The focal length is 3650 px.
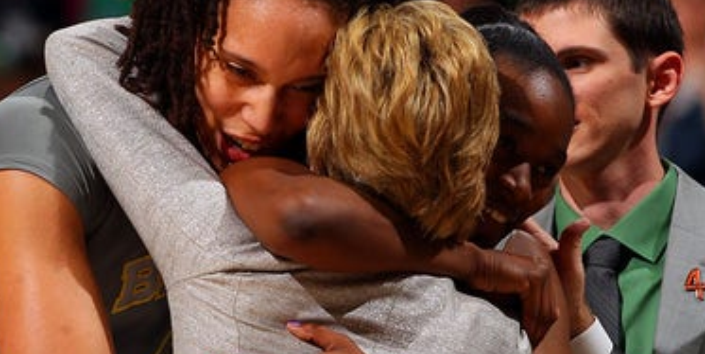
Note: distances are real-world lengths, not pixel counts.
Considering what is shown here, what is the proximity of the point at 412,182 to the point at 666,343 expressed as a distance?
74.7 inches

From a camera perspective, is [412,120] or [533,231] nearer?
[412,120]

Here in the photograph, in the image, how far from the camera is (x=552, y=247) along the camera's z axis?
6.23 metres

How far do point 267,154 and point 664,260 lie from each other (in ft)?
5.89

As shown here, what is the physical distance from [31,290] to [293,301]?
1.30 ft

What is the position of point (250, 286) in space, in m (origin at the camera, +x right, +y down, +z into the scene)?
(-0.14, 0.15, 4.96)

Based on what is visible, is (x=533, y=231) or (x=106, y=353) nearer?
(x=106, y=353)

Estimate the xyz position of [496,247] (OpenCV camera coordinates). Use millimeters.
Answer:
(221, 107, 5610)

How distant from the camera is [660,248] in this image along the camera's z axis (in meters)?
7.15

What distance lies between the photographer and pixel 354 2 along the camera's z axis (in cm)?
543

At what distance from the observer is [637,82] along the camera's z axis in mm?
7305

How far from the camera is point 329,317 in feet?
16.6

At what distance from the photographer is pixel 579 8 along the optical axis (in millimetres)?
7257

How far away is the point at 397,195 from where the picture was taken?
16.5 ft

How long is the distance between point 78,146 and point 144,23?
33 centimetres

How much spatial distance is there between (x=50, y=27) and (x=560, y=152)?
41.2 ft

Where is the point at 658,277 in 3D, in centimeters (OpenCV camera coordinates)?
(59, 19, 707)

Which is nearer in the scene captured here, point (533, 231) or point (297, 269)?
point (297, 269)

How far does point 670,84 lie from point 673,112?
5.34 metres

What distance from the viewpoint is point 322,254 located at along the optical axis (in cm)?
491

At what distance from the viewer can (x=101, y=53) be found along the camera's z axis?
571 cm
